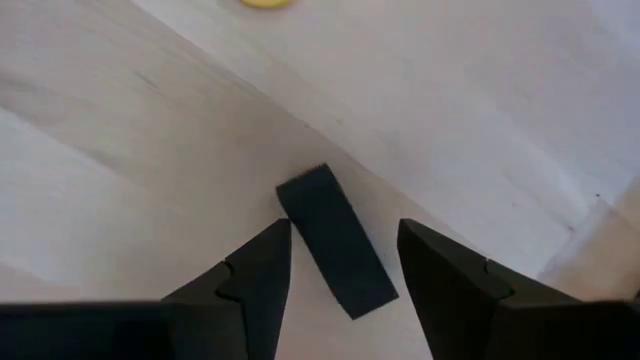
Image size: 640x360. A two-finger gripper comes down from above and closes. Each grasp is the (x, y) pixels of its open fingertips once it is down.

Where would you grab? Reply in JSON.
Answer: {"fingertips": [[285, 271], [389, 213]]}

